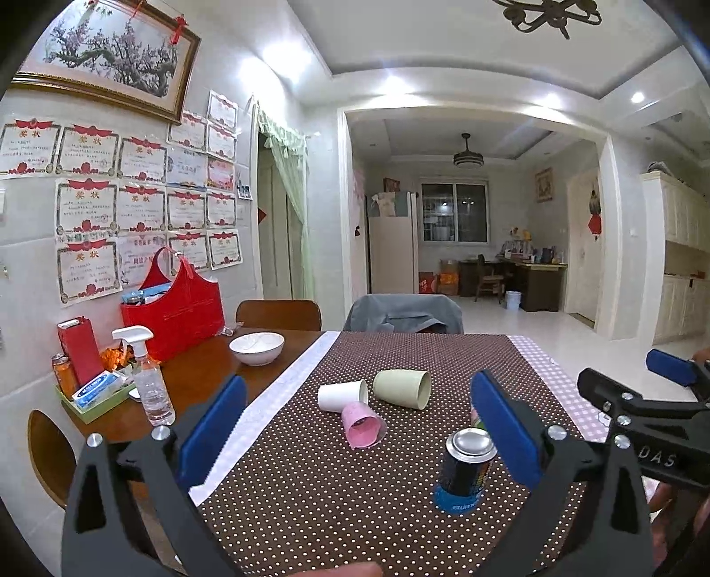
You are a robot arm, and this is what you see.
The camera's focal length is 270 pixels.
> Tell me the distance from the camera to the point at x=294, y=426. I need it in feet.
1.6
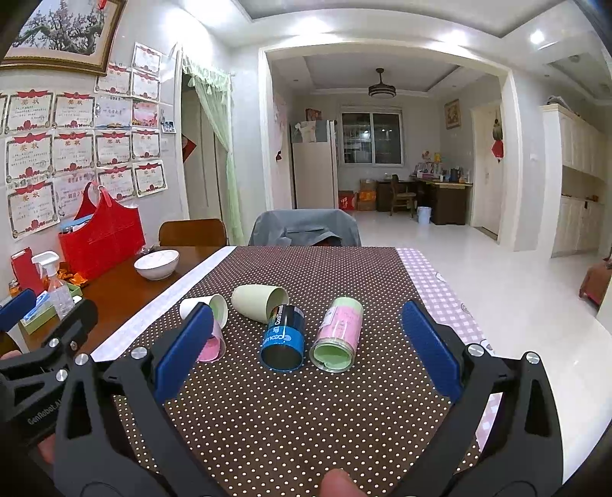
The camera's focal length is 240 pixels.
> Tell me the distance from the camera to the point at x=437, y=264. I need it in feet.
7.2
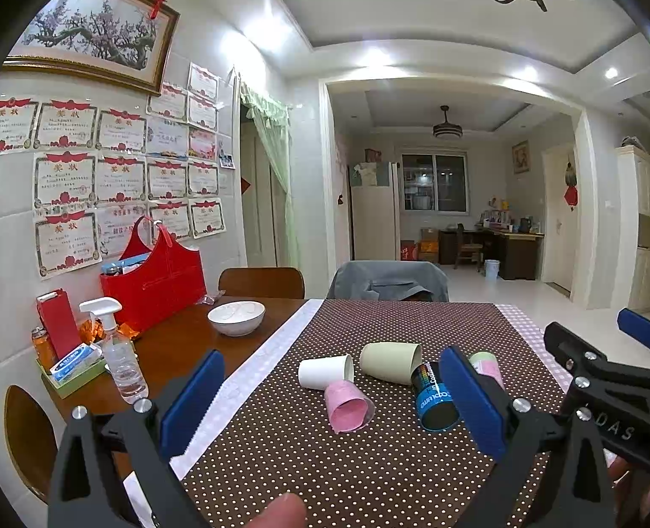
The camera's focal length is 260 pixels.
> Tell me the distance from the camera to the point at x=135, y=113. I need it in feet.
2.5
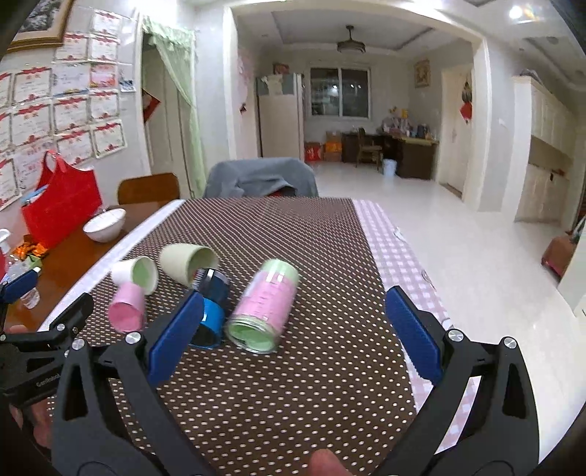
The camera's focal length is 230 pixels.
> Tell me the distance from the camera to the point at x=316, y=229. I need it in feet.
1.8
